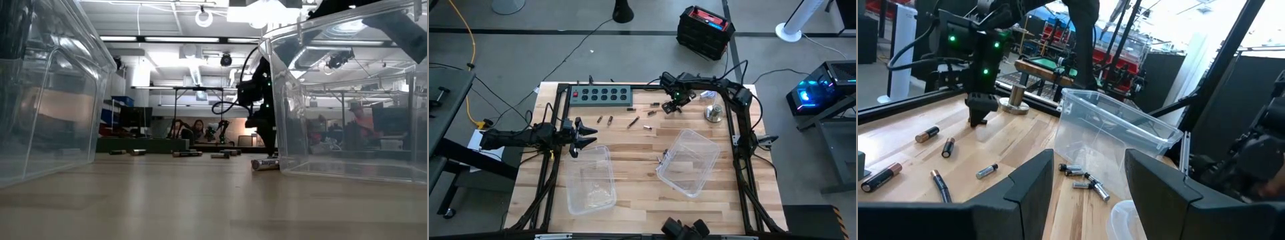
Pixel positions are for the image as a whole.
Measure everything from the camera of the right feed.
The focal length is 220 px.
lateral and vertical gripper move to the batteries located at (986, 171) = left by 6.2 inches, down by 5.8 inches
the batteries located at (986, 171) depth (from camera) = 14.4 inches
